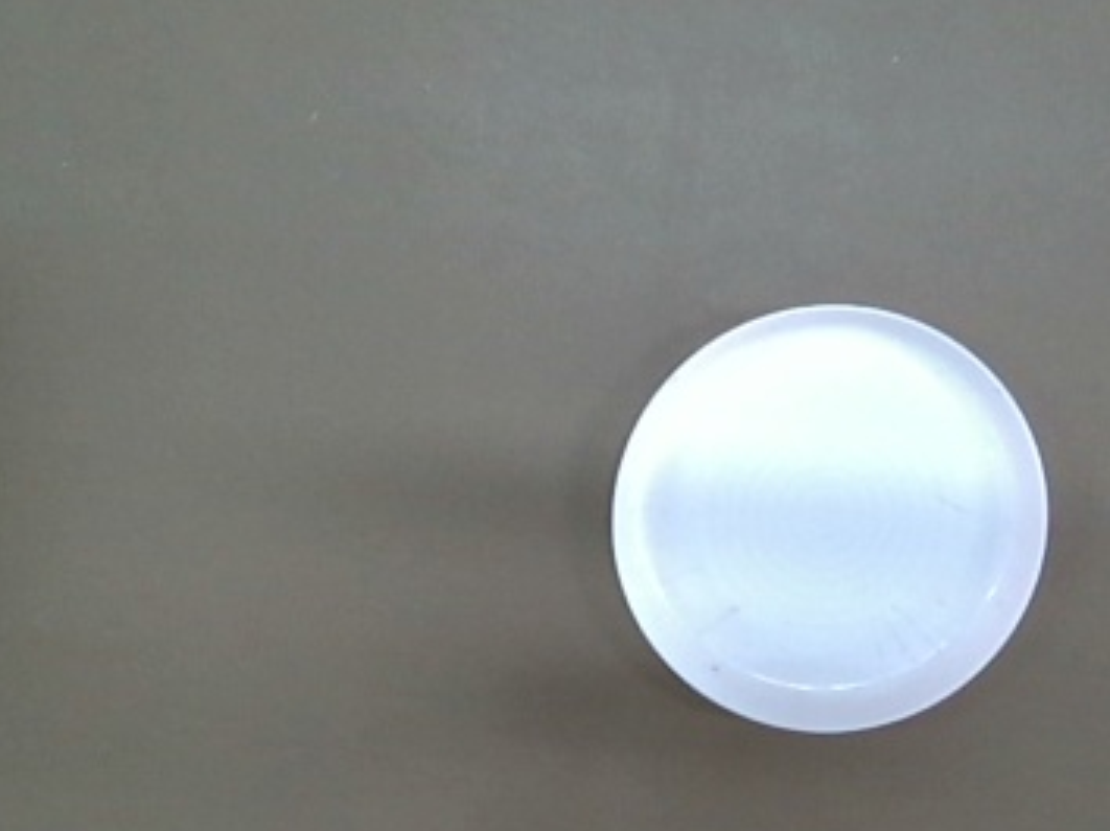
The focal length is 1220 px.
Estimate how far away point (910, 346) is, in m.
0.507
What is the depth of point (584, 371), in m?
0.521
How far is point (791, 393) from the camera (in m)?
0.517
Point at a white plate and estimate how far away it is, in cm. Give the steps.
Location: (832, 475)
Edge pixels: (678, 671), (984, 365)
Apparent span = √((984 - 678)² + (671 - 365)²) = 433 px
Physical span ≈ 18.6 cm
Distance = focal length · physical span / apparent span = 1220 · 18.6 / 433 = 52.4 cm
